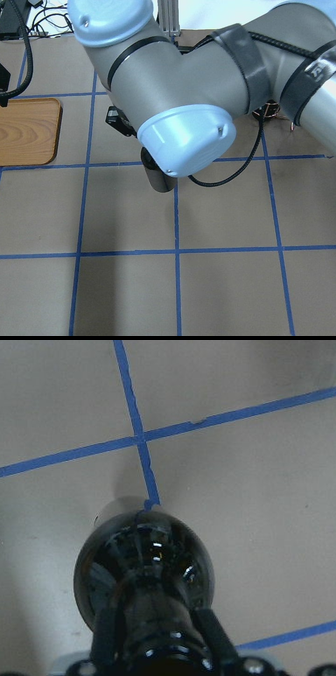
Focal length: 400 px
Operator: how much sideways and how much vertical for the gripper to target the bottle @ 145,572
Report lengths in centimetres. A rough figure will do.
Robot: left by 0 centimetres, up by 2 centimetres
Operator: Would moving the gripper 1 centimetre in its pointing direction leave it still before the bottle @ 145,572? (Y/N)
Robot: Y
